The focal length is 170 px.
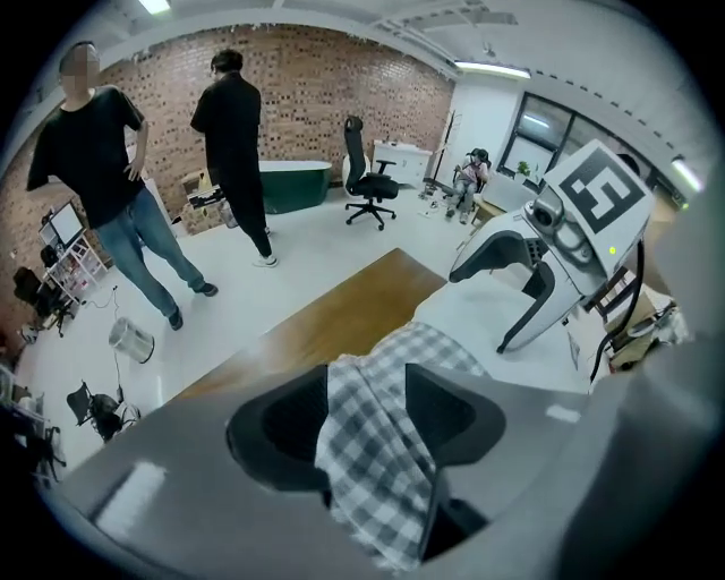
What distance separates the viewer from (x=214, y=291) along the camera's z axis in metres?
1.210

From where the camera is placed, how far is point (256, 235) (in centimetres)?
124.9

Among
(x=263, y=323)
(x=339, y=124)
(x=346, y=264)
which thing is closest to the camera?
(x=263, y=323)

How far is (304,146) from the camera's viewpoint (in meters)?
2.214

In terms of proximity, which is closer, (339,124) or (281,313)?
(281,313)

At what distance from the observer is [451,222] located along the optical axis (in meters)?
2.653

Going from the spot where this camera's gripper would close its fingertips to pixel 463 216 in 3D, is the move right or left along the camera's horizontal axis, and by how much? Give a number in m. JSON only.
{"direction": "right", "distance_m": 1.797}

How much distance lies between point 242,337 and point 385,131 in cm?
407.9

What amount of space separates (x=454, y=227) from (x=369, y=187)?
156.0 cm

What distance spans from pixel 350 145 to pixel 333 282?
1.547 metres

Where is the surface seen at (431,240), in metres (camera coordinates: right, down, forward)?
(0.841, -0.557, 2.151)

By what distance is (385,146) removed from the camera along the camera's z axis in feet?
9.140

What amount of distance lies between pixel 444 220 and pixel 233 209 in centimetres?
286.2

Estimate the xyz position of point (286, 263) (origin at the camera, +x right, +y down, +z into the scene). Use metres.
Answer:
(-0.778, -0.189, 1.552)

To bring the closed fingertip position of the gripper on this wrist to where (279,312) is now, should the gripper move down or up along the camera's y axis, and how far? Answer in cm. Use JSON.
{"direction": "down", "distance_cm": 16.9}

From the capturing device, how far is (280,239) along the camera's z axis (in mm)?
1777

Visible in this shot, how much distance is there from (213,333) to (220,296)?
35.3 centimetres

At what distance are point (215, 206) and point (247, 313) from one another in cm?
169.1

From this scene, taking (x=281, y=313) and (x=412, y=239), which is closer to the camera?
(x=281, y=313)

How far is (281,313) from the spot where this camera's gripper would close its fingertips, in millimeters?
1295

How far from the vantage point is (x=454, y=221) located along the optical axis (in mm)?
2709

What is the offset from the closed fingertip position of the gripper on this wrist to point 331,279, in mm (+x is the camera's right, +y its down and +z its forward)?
(-325, -87, 1390)

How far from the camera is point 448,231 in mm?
2419

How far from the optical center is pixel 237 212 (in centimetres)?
104.2

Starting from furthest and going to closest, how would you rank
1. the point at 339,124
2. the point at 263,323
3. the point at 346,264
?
the point at 339,124 > the point at 346,264 > the point at 263,323

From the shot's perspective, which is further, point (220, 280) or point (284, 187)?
point (284, 187)

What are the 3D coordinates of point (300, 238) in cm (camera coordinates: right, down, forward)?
(-74.6, -50.2, 182.9)
